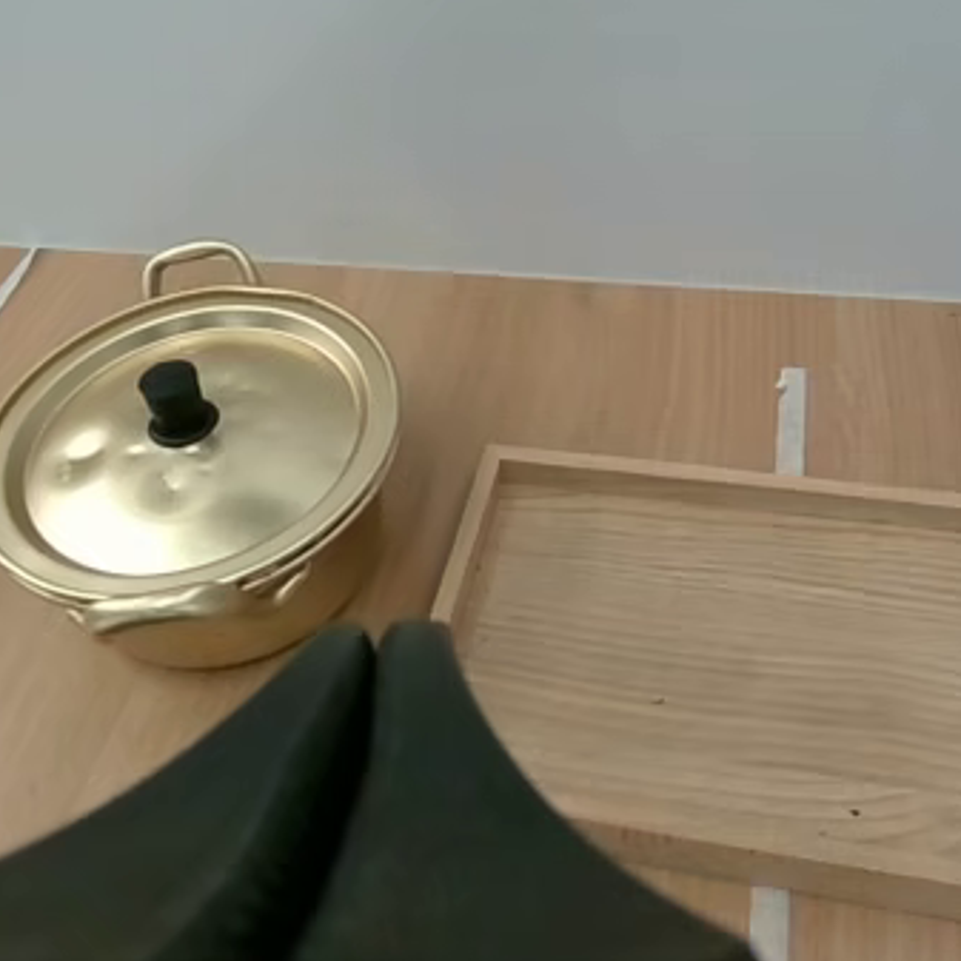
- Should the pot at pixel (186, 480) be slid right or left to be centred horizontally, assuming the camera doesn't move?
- Right
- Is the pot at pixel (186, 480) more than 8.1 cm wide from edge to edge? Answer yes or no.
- Yes
